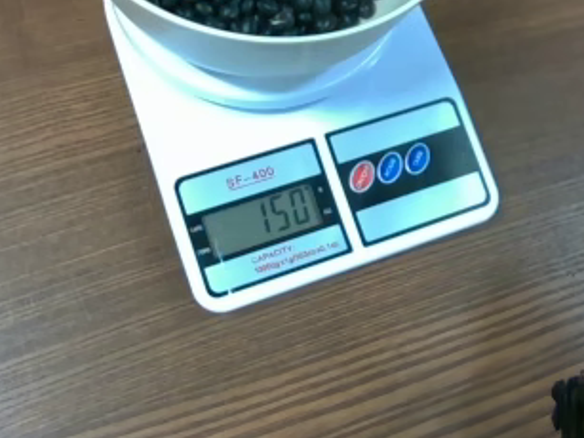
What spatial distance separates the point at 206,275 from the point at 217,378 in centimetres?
4.7

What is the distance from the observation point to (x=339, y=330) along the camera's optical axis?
289 mm

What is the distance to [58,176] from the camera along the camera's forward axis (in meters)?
0.292

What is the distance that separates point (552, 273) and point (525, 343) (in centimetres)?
3.9

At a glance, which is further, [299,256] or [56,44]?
[56,44]

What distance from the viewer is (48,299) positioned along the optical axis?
0.910 ft

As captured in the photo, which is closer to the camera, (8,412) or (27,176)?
(8,412)

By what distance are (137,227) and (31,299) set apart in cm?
5.6

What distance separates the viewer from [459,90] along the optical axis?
32.8 centimetres

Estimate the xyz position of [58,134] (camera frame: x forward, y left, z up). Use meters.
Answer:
(0.297, 0.114, 0.041)

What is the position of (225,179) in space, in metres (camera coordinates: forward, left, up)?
(0.278, 0.030, 0.018)

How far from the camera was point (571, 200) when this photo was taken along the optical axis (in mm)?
319

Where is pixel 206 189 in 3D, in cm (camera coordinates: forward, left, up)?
(27.6, 3.9, 1.3)

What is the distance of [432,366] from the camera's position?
0.952 feet

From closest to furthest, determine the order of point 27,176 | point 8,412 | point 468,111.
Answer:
point 8,412 → point 27,176 → point 468,111

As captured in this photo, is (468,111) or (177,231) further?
(468,111)

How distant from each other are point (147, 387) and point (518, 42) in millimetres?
264

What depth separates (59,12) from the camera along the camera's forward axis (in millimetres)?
312

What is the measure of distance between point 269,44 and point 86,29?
0.146m

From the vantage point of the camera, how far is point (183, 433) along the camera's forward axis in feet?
0.889

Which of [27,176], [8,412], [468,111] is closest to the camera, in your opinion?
[8,412]

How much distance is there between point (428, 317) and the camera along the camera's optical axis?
296 millimetres

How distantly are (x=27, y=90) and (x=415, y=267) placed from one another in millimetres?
209
